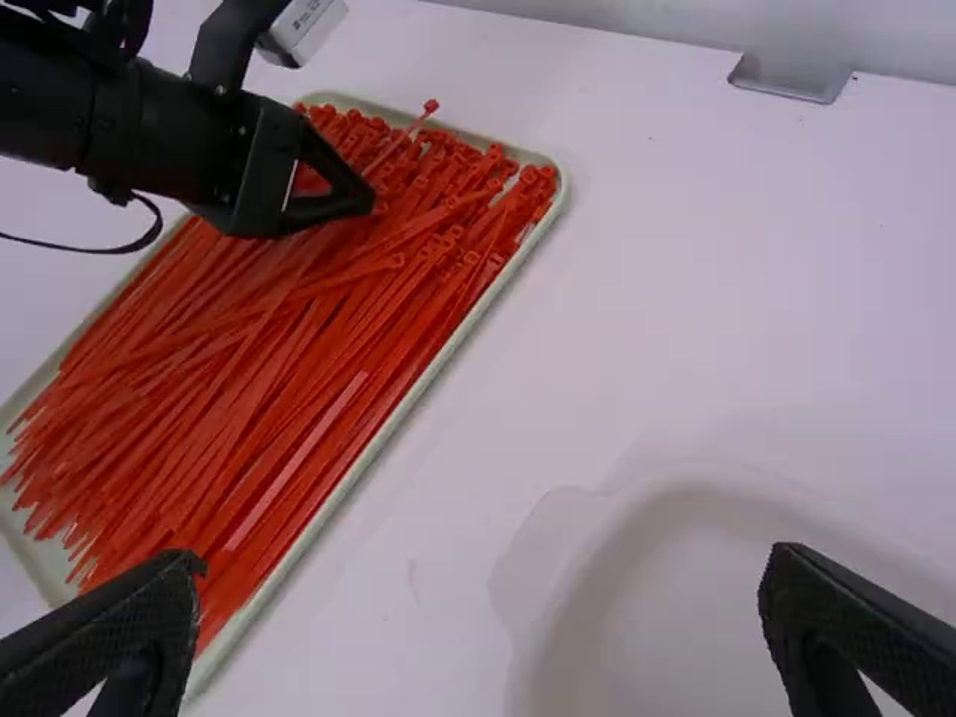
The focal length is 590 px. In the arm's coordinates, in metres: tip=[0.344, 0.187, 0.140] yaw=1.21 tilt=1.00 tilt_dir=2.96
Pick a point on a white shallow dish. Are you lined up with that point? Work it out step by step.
White shallow dish: at (702, 596)
Going straight down, the gripper lands at: (601, 653)
Offset right in the picture ~ 0.043 m
Offset up in the picture ~ 0.020 m
Picture right, in the arm's axes = (cos(yaw), sin(yaw)) = (cos(1.21), sin(1.21)) = (0.353, 0.936)
Picture up, in the arm's axes = (-sin(yaw), cos(yaw)) = (-0.936, 0.353)
Move = offset right * picture right + offset up * picture up = 0.043 * (0.353, 0.936) + 0.020 * (-0.936, 0.353) = (-0.004, 0.047) m
Target = tip + move = (0.344, 0.187) + (-0.004, 0.047) = (0.340, 0.234) m
Length of the move = sqrt((-0.004)**2 + 0.047**2) = 0.047 m
Lined up (within 0.02 m)? 0.047 >= 0.02, so no
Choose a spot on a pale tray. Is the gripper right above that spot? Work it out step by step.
Pale tray: at (472, 318)
Going straight down, the gripper lands at: (601, 653)
Offset right in the picture ~ -0.051 m
Offset up in the picture ~ 0.168 m
Picture right, in the arm's axes = (cos(yaw), sin(yaw)) = (cos(1.21), sin(1.21)) = (0.353, 0.936)
Picture up, in the arm's axes = (-sin(yaw), cos(yaw)) = (-0.936, 0.353)
Move = offset right * picture right + offset up * picture up = -0.051 * (0.353, 0.936) + 0.168 * (-0.936, 0.353) = (-0.175, 0.012) m
Target = tip + move = (0.344, 0.187) + (-0.175, 0.012) = (0.169, 0.199) m
Length of the move = sqrt((-0.175)**2 + 0.012**2) = 0.175 m
Lined up (within 0.02 m)? 0.175 >= 0.02, so no
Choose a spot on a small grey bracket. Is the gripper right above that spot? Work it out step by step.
Small grey bracket: at (792, 76)
Going straight down, the gripper lands at: (601, 653)
Offset right in the picture ~ 0.155 m
Offset up in the picture ~ 0.321 m
Picture right, in the arm's axes = (cos(yaw), sin(yaw)) = (cos(1.21), sin(1.21)) = (0.353, 0.936)
Picture up, in the arm's axes = (-sin(yaw), cos(yaw)) = (-0.936, 0.353)
Move = offset right * picture right + offset up * picture up = 0.155 * (0.353, 0.936) + 0.321 * (-0.936, 0.353) = (-0.246, 0.258) m
Target = tip + move = (0.344, 0.187) + (-0.246, 0.258) = (0.098, 0.445) m
Length of the move = sqrt((-0.246)**2 + 0.258**2) = 0.356 m
Lined up (within 0.02 m)? 0.356 >= 0.02, so no
